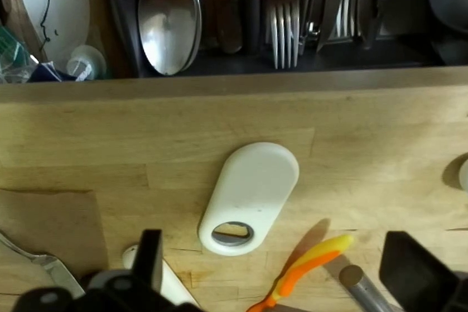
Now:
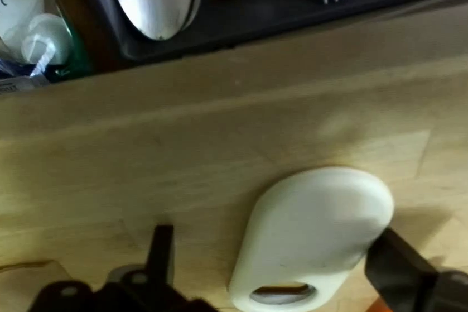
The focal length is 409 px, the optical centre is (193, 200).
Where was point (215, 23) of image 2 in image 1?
[204, 70]
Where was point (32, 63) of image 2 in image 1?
[74, 76]
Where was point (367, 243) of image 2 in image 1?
[285, 199]
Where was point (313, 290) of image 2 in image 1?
[252, 233]
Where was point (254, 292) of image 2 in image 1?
[215, 233]
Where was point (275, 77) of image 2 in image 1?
[242, 89]
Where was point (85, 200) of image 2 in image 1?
[128, 146]
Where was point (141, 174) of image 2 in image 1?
[165, 133]
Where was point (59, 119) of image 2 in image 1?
[129, 95]
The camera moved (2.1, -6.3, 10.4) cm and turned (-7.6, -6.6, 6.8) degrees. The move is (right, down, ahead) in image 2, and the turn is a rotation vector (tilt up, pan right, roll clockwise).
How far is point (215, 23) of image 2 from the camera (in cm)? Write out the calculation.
Same point in image 1: (204, 70)
Lens distortion: small
With the camera's turn undone = (204, 70) rotated by (7.6, 6.6, -6.8) degrees = (233, 3)
Parallax in y = 3 - 23 = -20 px
Pixels from centre = 3 - 200 = -197 px
Depth = (focal length · move down - pixels from centre · move ahead) / parallax = (409 · (-6.3) - (-197) · 10.4) / (-20) = (-2576.7 - (-2048.8)) / (-20) = -527.9 / (-20) = 26.4 cm
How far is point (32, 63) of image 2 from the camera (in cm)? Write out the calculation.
Same point in image 1: (74, 76)
Lens distortion: small
With the camera's turn undone = (74, 76) rotated by (7.6, 6.6, -6.8) degrees = (102, 31)
Parallax in x = 102 - 32 = 70 px
Pixels from centre = 102 - 193 = -91 px
Depth = (focal length · move right - pixels from centre · move ahead) / parallax = (409 · 2.1 - (-91) · 10.4) / 70 = (858.9 - (-946.4)) / 70 = 1805.3 / 70 = 25.8 cm
